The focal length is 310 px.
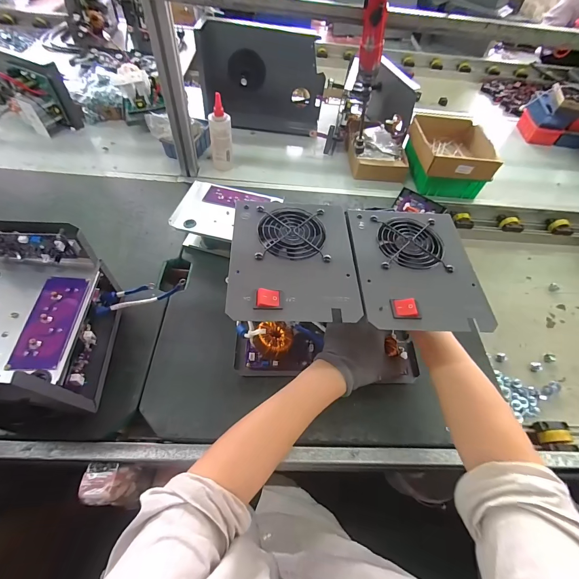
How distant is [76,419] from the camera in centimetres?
43.1

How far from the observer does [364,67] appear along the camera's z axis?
555 millimetres

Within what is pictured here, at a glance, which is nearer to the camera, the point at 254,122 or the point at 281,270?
the point at 281,270

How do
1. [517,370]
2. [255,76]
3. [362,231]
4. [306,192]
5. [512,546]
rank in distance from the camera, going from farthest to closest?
[255,76] > [306,192] > [517,370] > [362,231] > [512,546]

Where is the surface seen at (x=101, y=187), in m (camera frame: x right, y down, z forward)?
(-0.461, -0.250, 0.750)

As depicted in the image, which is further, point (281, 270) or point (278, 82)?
point (278, 82)

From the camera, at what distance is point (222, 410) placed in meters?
0.473

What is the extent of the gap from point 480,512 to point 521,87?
71.92 inches

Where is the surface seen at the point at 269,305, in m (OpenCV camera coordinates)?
(-0.021, 0.017, 0.327)

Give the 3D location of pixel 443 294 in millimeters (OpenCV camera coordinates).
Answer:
(179, 6, 354)

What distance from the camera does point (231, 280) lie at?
34.2 centimetres

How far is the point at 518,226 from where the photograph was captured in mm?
817

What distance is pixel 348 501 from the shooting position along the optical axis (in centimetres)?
96.6

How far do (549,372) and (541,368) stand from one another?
0.093 ft

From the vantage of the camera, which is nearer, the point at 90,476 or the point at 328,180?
the point at 90,476

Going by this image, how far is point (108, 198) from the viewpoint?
731 mm

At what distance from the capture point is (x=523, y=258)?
2.789 feet

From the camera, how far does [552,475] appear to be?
11.55 inches

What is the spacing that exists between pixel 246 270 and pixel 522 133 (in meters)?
1.234

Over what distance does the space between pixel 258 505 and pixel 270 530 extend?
0.059m

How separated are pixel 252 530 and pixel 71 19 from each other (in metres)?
1.751

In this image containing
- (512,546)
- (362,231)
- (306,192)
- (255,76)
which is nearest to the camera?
(512,546)

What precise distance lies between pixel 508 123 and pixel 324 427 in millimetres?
1508
